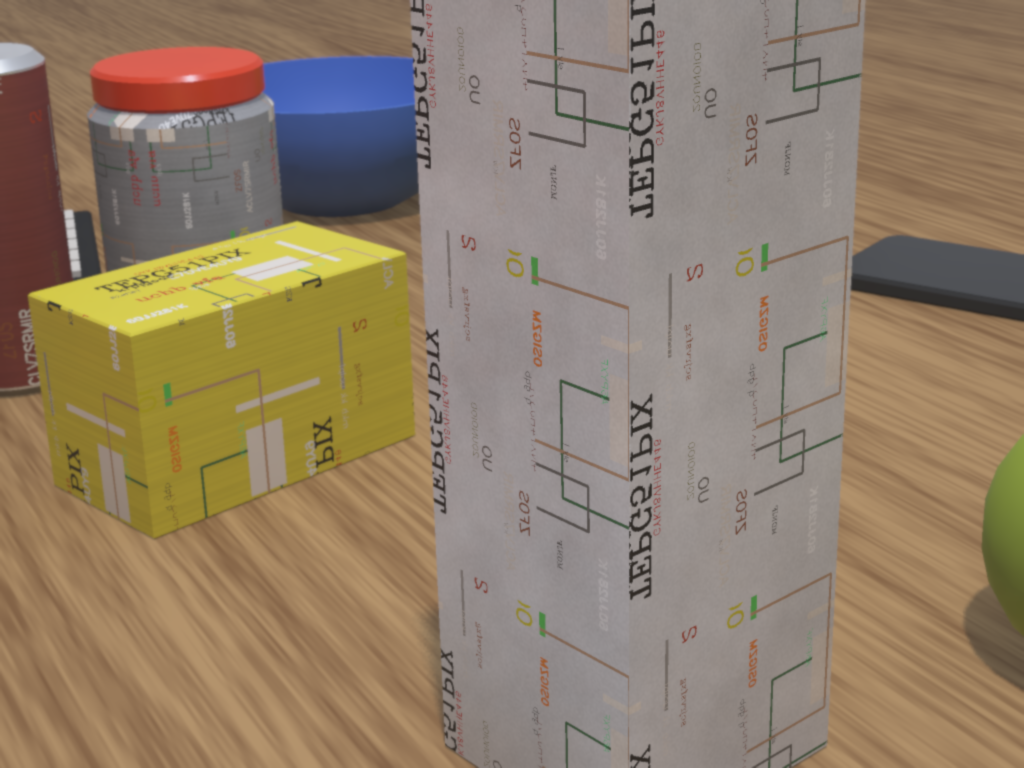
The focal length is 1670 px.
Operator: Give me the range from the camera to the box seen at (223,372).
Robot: 21.8 inches
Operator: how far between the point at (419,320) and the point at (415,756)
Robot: 13.4 inches
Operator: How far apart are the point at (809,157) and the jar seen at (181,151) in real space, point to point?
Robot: 15.0 inches
